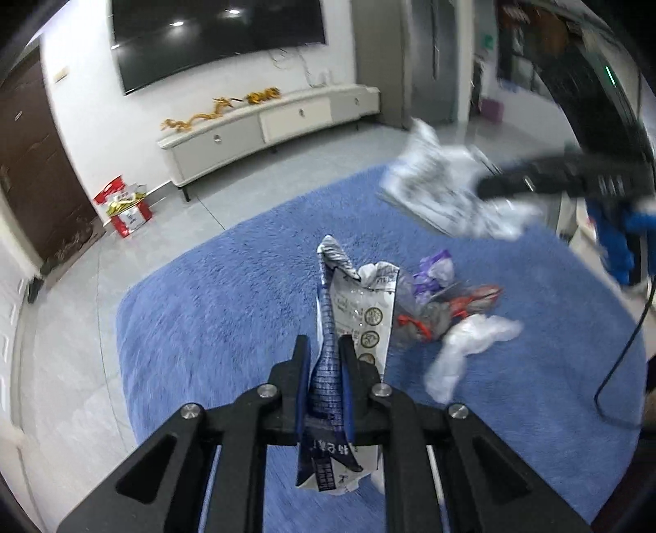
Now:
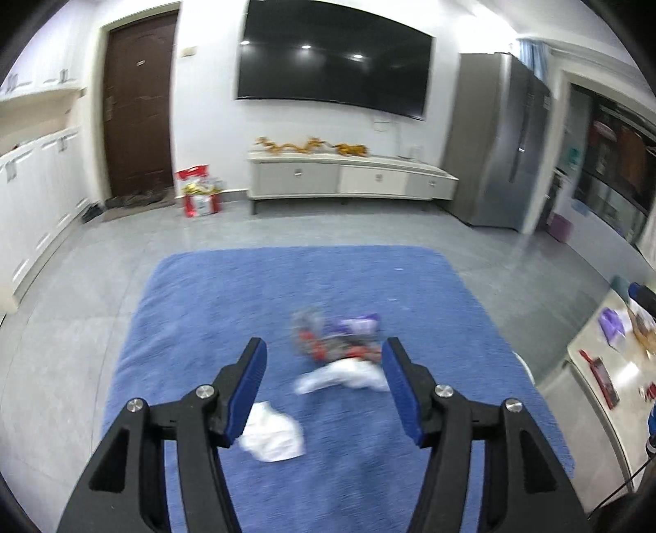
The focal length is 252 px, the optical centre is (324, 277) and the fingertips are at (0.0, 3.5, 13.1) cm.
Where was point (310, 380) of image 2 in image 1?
[448, 377]
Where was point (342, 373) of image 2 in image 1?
[470, 344]
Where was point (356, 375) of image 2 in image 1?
[484, 337]
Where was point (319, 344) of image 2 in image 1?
[421, 321]
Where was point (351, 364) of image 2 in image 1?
[470, 327]
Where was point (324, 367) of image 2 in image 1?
[445, 348]
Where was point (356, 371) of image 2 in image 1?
[481, 332]
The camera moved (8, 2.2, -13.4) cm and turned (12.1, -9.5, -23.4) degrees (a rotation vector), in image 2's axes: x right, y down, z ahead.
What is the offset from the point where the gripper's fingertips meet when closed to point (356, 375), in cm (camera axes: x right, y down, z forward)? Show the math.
Match in image 1: (484, 337)
Lens distortion: too large to triangulate
Estimated depth ~ 26.8 cm
Right of the camera ~ 3.7 cm
Down from the camera ~ 11.1 cm
From the fingertips = (right, down, depth) - fingertips = (3.7, 11.1, 26.8) - (0.0, 3.5, 13.1) = (3.7, 7.6, 13.7) cm
Is that point where the fingertips would close? no
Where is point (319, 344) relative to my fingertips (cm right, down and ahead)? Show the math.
Match in image 1: (421, 321)
Lens distortion: small
With the camera's turn undone = (421, 321) rotated by (-12.1, 9.5, 23.4) degrees = (440, 435)
Disparity in x = 440 - 319 = 121 px
Pixels from centre = 440 - 324 = 116 px
Depth = (focal length * move right - pixels from centre * move ahead) / disparity = (252 * 8 - 116 * (-13.4)) / 121 = (2016 - (-1554.4)) / 121 = 3570.4 / 121 = 29.5 cm
Right of the camera ~ -0.6 cm
Down from the camera ~ 8.0 cm
From the fingertips = (right, down, depth) - fingertips = (-0.6, 8.0, 29.5) - (0.0, 3.5, 13.1) = (-0.6, 4.5, 16.4) cm
Is that point where the fingertips would close? no
